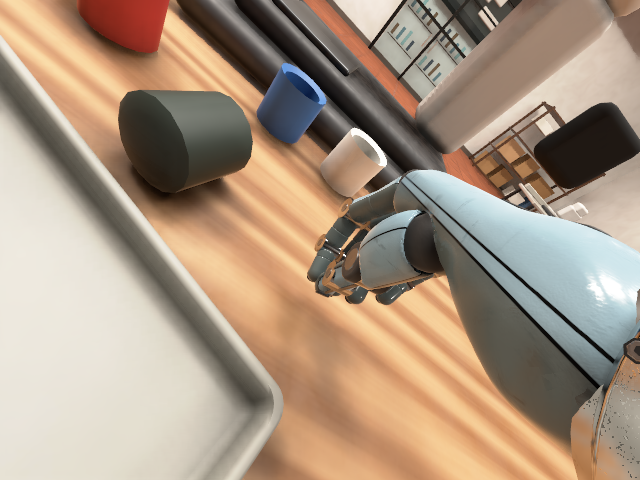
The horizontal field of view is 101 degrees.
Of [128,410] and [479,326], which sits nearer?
[479,326]

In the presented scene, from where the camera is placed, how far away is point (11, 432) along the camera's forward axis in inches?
4.34

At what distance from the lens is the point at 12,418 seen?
0.112 metres

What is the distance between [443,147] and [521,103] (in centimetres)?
1029.7

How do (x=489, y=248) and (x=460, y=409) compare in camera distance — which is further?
(x=460, y=409)

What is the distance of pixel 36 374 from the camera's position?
0.123 metres

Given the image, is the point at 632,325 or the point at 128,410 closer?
the point at 632,325

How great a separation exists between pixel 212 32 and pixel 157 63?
146 millimetres

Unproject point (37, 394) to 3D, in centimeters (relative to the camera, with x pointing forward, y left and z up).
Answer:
(12.0, 12.9, -7.1)

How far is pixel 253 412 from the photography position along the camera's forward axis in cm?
16.5

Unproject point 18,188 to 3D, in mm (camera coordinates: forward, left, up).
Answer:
(156, 179, 31)

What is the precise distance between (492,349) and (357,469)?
202 mm

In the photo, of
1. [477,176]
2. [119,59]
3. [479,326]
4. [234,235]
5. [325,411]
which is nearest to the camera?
[479,326]

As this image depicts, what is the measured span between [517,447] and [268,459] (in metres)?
0.365

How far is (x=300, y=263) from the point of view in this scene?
27.4cm

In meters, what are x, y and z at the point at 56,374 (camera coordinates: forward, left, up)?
(0.126, 0.127, -0.065)

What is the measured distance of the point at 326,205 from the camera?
0.365m

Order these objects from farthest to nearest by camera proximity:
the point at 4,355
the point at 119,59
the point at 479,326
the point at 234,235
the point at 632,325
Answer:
the point at 119,59, the point at 234,235, the point at 4,355, the point at 479,326, the point at 632,325

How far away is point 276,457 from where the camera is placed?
16.9cm

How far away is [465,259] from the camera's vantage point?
0.236 feet

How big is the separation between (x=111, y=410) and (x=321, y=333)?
0.506 ft

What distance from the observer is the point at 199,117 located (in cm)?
18.9

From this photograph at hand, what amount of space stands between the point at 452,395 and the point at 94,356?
0.354 m
